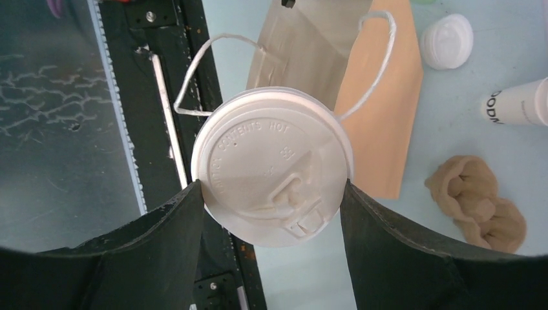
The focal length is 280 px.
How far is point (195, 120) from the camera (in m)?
0.449
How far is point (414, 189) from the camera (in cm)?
54.4
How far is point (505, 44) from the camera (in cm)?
57.2
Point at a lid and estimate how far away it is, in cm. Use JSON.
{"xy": [273, 164], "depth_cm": 14.2}
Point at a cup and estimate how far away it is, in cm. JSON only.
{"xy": [514, 106], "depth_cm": 49.6}
